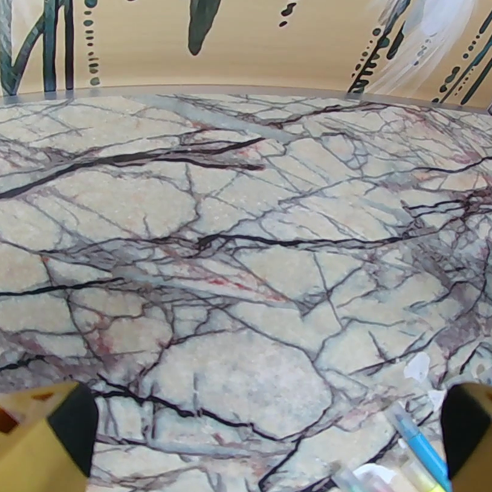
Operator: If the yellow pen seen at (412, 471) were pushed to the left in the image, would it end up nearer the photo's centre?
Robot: Yes
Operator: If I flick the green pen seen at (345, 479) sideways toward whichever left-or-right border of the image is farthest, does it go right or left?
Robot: Left
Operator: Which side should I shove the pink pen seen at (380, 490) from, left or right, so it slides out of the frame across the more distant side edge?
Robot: Right
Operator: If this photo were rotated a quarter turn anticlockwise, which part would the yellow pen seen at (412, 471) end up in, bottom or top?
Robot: Top
